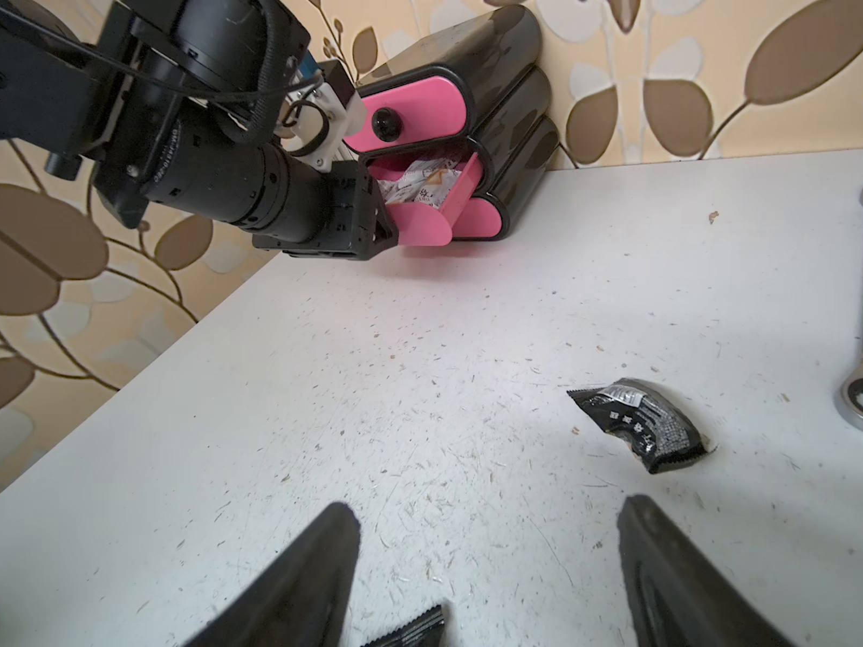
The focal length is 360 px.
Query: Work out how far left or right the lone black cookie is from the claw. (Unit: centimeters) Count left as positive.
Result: -10
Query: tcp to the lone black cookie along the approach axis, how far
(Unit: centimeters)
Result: 11
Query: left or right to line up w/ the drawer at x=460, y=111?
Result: left
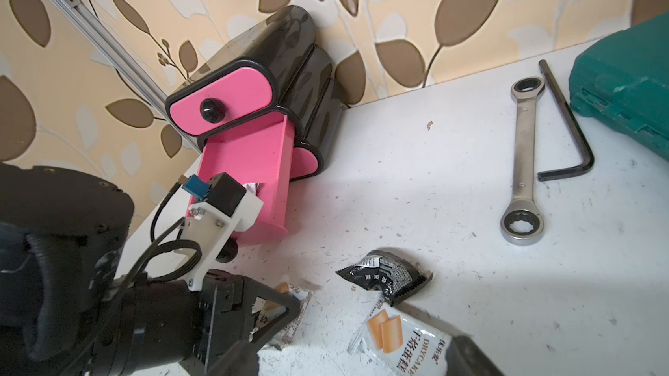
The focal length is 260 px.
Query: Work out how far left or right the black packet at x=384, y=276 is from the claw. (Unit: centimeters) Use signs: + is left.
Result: -3
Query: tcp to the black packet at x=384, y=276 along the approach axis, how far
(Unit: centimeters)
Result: 13
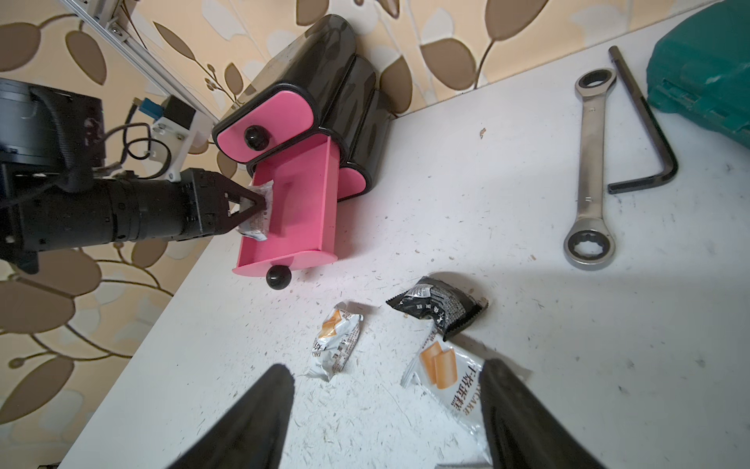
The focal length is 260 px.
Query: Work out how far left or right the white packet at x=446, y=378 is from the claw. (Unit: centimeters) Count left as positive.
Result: -5
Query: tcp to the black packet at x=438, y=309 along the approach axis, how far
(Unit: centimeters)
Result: 12
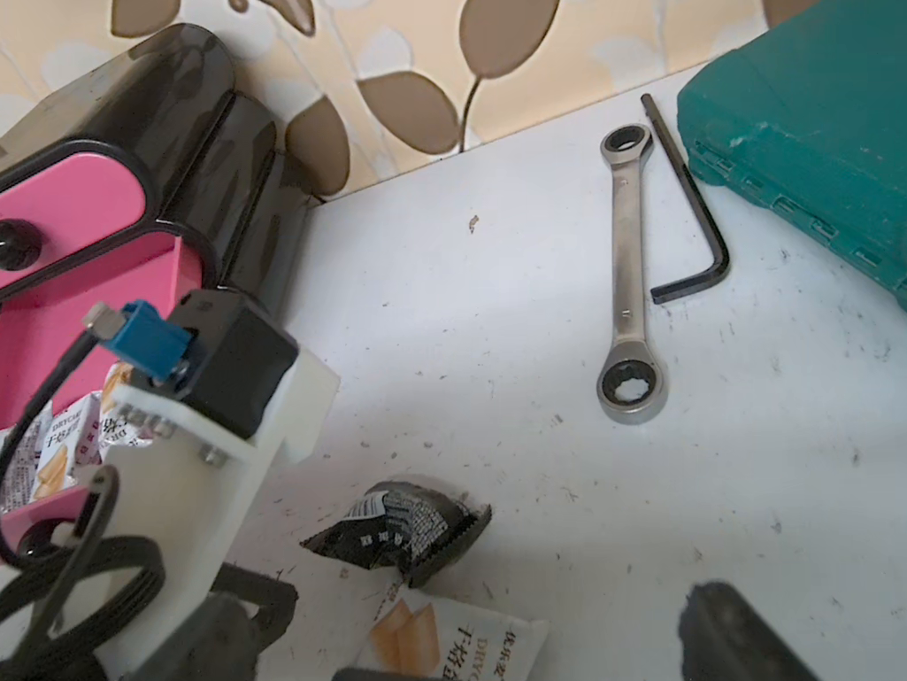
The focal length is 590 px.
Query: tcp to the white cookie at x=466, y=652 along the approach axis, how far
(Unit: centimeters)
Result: 10
